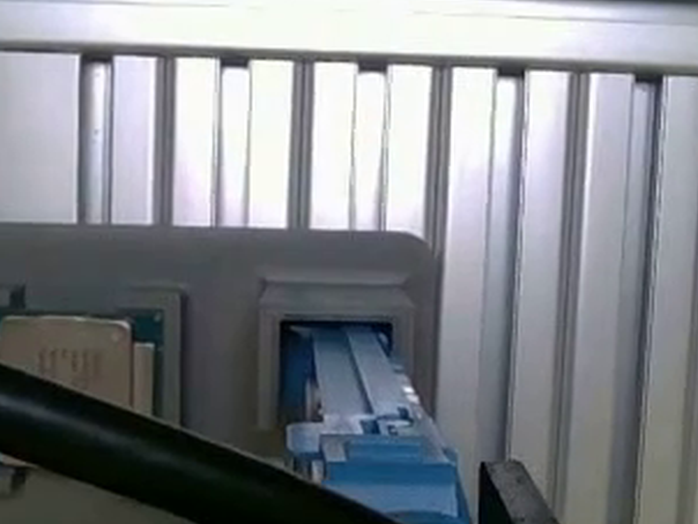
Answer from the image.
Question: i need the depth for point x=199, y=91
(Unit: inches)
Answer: Approximately 10 inches.

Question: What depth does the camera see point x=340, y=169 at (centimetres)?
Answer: Looks like 26 centimetres.

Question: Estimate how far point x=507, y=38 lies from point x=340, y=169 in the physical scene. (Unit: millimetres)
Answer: approx 61 millimetres

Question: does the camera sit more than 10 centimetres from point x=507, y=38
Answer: Yes

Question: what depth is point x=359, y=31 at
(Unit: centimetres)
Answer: 26 centimetres or so.

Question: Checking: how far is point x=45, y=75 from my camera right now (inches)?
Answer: Approximately 10 inches.

